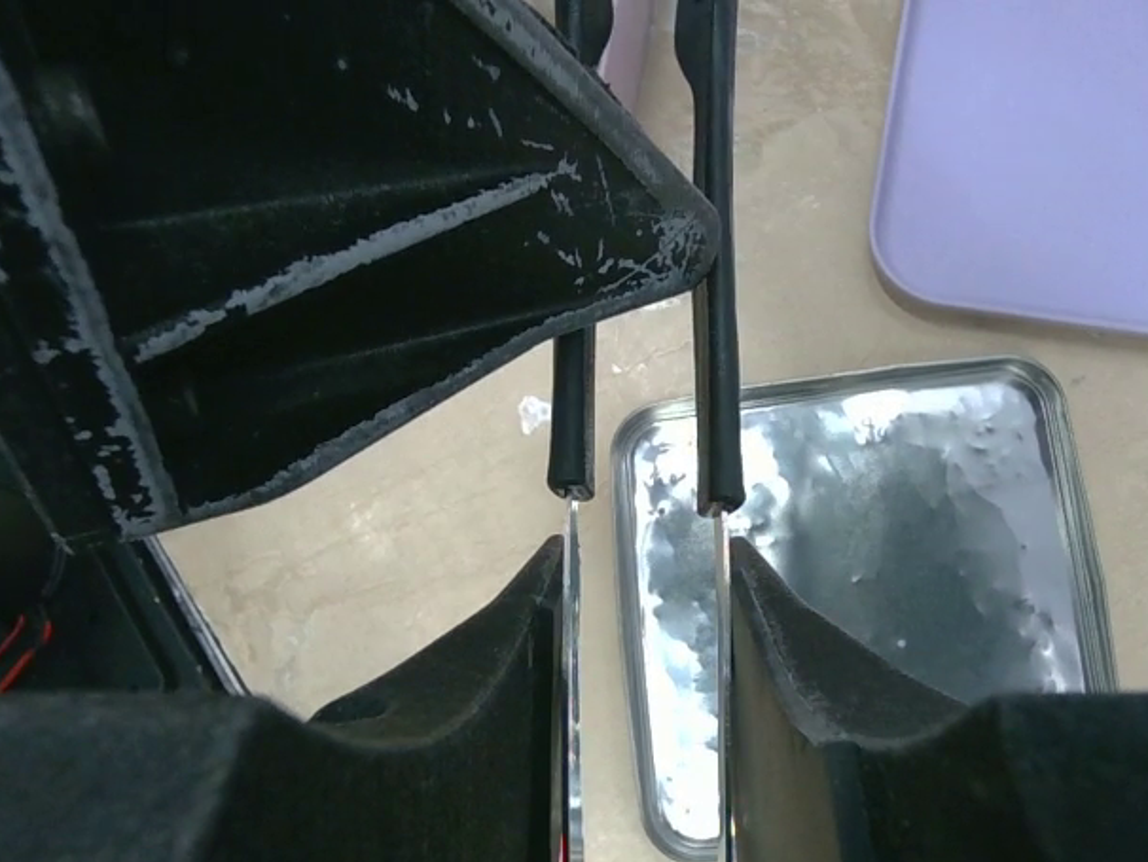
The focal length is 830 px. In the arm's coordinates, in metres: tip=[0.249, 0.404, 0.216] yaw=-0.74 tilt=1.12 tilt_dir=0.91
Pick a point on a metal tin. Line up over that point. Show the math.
Metal tin: pixel (912, 516)
Where the gripper would land: (724, 608)
Error right in the image ≈ 0.078 m
Error up in the image ≈ 0.036 m
Image right, in the arm's axes = (cos(yaw), sin(yaw)) = (cos(-0.74), sin(-0.74)) = (0.738, -0.674)
Image up, in the arm's axes = (-sin(yaw), cos(yaw)) = (0.674, 0.738)
Move = error right × image right + error up × image up = 0.078 × (0.738, -0.674) + 0.036 × (0.674, 0.738) = (0.082, -0.026) m
New position = tip + move = (0.249, 0.404) + (0.082, -0.026) = (0.331, 0.378) m
Distance to move = √(0.082² + (-0.026)²) = 0.086 m
Lined up already (within 0.02 m)? 0.086 ≥ 0.02, so no
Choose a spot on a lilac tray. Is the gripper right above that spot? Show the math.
Lilac tray: pixel (1135, 184)
Where the gripper would land: (724, 608)
Error right in the image ≈ 0.179 m
Error up in the image ≈ 0.177 m
Image right, in the arm's axes = (cos(yaw), sin(yaw)) = (cos(-0.74), sin(-0.74)) = (0.738, -0.674)
Image up, in the arm's axes = (-sin(yaw), cos(yaw)) = (0.674, 0.738)
Move = error right × image right + error up × image up = 0.179 × (0.738, -0.674) + 0.177 × (0.674, 0.738) = (0.251, 0.010) m
New position = tip + move = (0.249, 0.404) + (0.251, 0.010) = (0.500, 0.414) m
Distance to move = √(0.251² + 0.010²) = 0.251 m
Lined up (within 0.02 m)? 0.251 ≥ 0.02, so no
